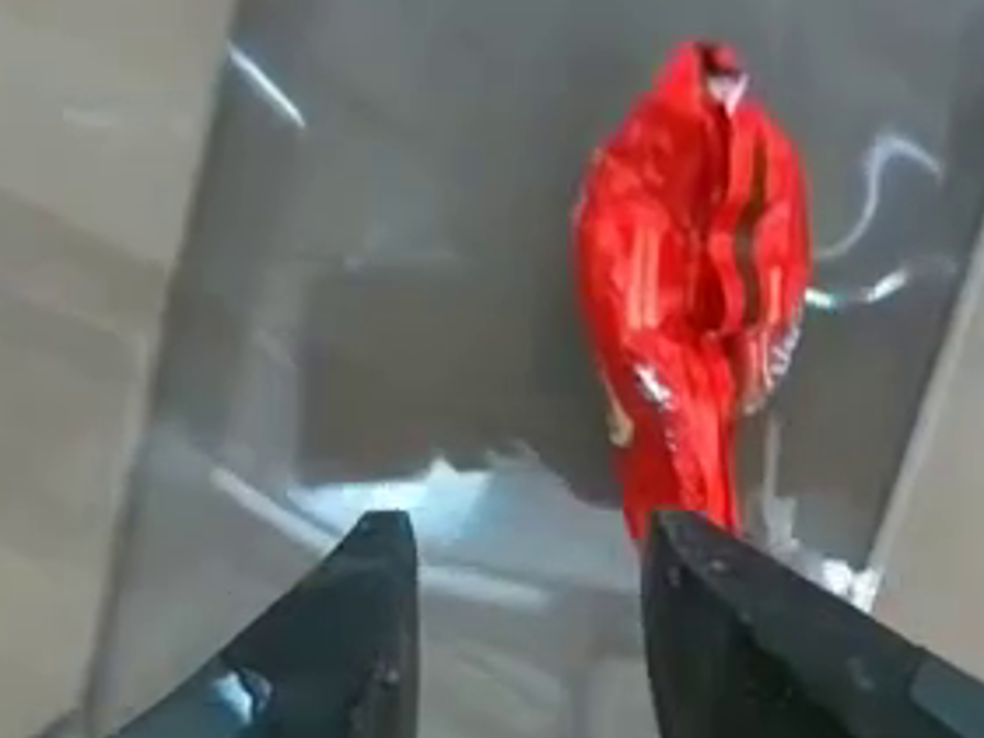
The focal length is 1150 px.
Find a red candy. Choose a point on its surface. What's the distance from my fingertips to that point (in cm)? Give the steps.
Where the fingertips would meet: at (560, 574), depth ≈ 10.9 cm
Red candy: at (691, 246), depth ≈ 15.6 cm
Ahead = object depth - fingertip depth = 15.6 - 10.9 = 4.7 cm
Right of the fingertips ≈ 2.3 cm
Down from the fingertips ≈ -3.7 cm
Straight-line distance = √(ahead² + right² + down²) = √(4.7² + 2.3² + (-3.7)²) = 6.4 cm
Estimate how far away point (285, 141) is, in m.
0.185
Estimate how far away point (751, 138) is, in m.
0.159
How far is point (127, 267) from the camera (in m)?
0.192
